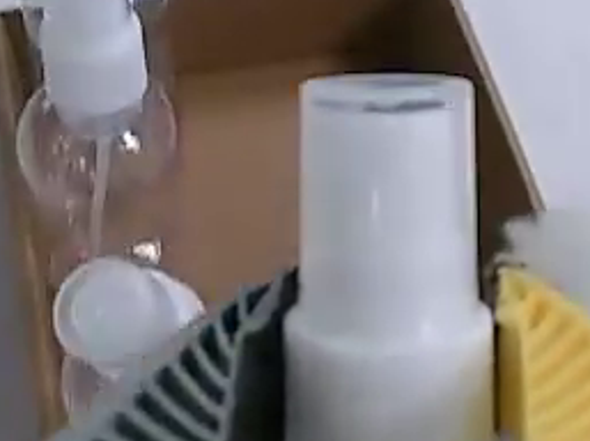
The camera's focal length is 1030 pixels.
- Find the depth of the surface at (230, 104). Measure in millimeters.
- Depth: 365 millimeters.
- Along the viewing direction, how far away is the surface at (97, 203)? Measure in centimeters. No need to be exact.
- Its depth is about 26 centimeters.
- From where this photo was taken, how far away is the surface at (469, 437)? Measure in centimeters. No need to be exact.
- About 12 centimeters from the camera.
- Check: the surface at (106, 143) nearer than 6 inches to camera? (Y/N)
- N
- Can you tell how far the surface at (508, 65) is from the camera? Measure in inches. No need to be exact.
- Close to 16 inches.
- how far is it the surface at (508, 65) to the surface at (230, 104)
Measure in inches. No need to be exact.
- It comes to 4 inches.
